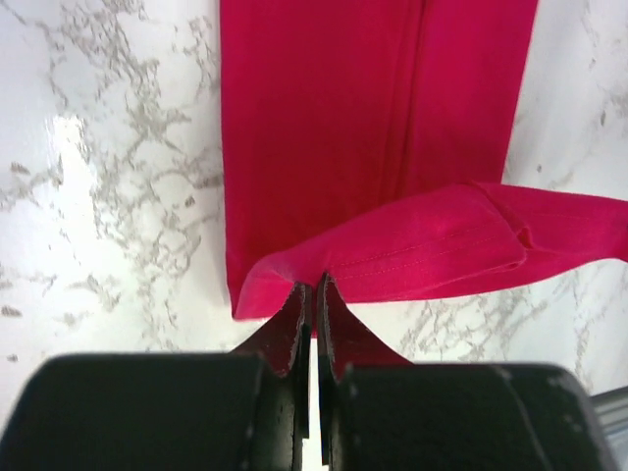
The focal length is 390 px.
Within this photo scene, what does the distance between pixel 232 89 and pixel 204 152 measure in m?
0.042

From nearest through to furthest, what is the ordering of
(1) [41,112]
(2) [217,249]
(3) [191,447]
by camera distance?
(3) [191,447], (1) [41,112], (2) [217,249]

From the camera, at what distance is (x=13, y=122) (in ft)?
0.665

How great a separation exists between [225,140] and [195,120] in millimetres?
21

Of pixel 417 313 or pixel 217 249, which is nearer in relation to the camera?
pixel 217 249

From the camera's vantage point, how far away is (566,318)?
1.448ft

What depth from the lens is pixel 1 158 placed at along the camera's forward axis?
206mm

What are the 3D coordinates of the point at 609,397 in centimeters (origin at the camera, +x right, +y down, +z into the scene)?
(41.6, 23.1, 54.4)

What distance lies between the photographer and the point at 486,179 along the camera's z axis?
32.3 centimetres

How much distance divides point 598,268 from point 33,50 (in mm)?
533

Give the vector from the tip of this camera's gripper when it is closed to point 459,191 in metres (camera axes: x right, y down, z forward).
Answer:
(0.071, -0.041, 0.041)

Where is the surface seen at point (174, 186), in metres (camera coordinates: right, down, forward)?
(-0.092, -0.032, 0.242)

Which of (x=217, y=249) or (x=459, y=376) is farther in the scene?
(x=217, y=249)

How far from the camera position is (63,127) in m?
0.211

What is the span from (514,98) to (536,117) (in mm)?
35

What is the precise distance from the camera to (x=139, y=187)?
0.236 metres

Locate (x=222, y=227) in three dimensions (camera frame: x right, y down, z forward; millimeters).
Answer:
(-66, -7, 262)

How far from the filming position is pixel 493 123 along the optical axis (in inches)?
12.06

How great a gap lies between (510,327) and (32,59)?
45.4cm

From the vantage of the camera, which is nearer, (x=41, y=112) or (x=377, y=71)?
(x=41, y=112)

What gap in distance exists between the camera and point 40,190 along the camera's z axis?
21.8cm

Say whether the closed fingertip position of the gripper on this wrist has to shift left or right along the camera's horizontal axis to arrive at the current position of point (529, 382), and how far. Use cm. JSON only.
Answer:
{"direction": "right", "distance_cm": 1.9}

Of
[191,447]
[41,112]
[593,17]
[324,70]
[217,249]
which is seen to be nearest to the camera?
[191,447]

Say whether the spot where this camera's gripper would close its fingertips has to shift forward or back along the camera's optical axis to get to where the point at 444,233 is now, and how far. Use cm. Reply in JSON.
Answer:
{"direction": "forward", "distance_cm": 2.6}

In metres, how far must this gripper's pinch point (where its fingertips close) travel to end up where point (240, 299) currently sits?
0.128

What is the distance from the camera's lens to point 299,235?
0.922ft

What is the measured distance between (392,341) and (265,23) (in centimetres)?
27.7
